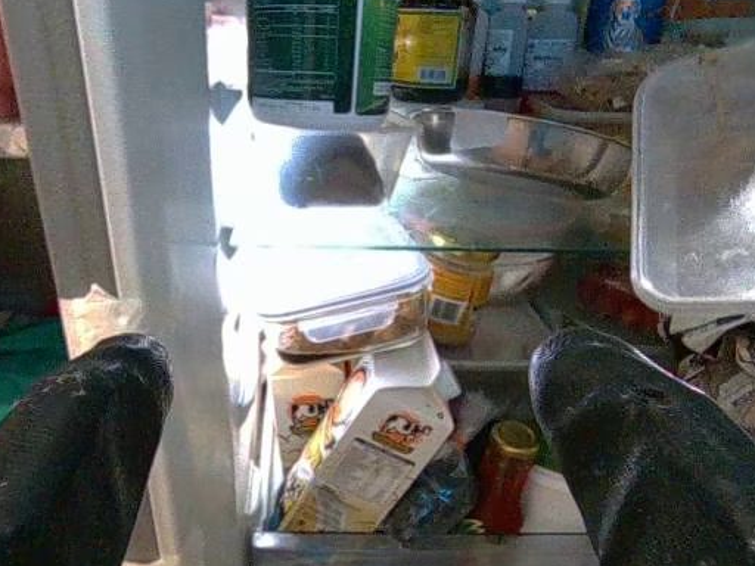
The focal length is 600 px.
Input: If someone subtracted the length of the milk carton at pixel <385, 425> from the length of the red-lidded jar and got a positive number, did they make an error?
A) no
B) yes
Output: B)
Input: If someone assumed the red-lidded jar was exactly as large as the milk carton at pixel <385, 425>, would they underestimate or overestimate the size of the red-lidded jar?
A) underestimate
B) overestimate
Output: B)
